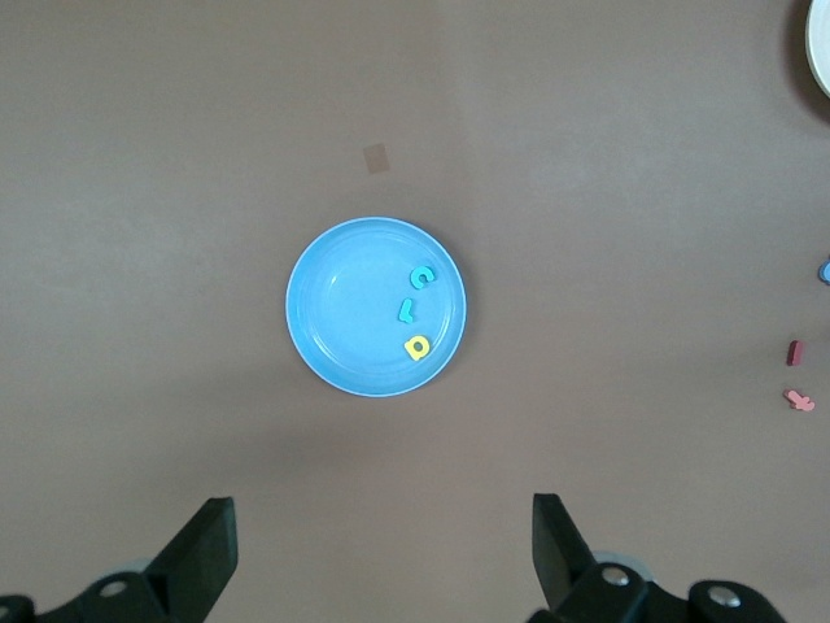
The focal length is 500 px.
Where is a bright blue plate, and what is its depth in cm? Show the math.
Location: (355, 330)
Opposite edges: (287, 306), (466, 306)
Size in pixels = 466 - 287 = 179 px
True size ≈ 19.6 cm
Depth = focal length * true size / size in pixels = 500 * 19.6 / 179 = 54.7 cm
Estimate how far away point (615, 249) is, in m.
0.556
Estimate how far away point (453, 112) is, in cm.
54.2
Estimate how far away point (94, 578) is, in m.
0.624
